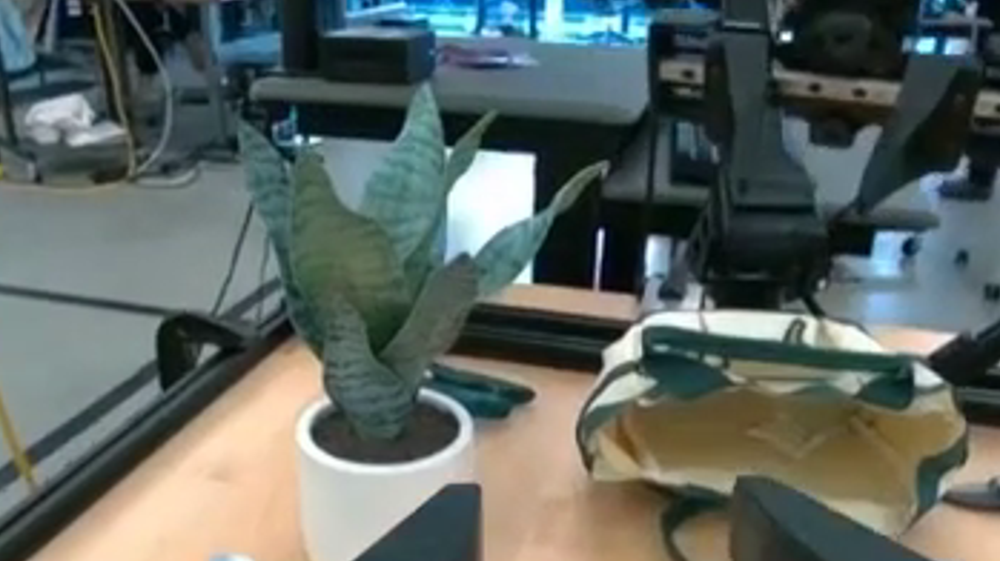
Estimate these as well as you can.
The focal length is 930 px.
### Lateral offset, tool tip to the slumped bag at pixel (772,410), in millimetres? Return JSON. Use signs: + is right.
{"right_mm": 135}

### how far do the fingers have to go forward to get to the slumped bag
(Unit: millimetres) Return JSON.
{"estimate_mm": 390}

